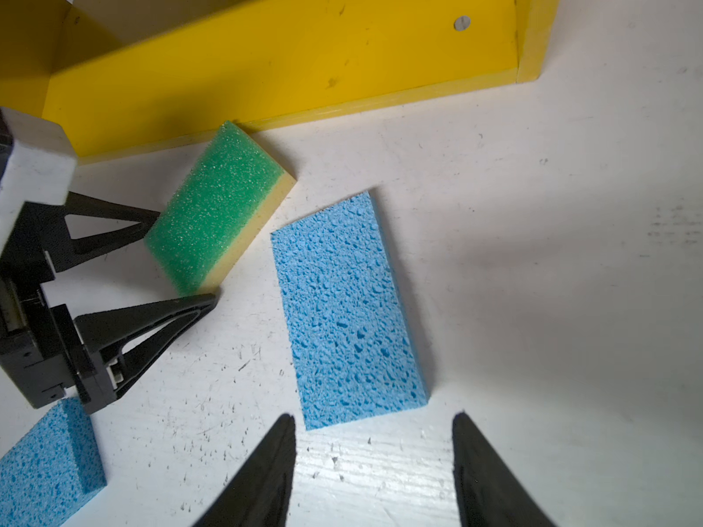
Q: Approaching the green sponge seen at (230, 194) to sweep it apart from the blue sponge seen at (359, 377): come at it from the left or right, in camera terms?
A: Right
Q: If the camera swivels sideways, in which direction, left or right, does the green sponge seen at (230, 194) get centred before it is lost?
A: Left
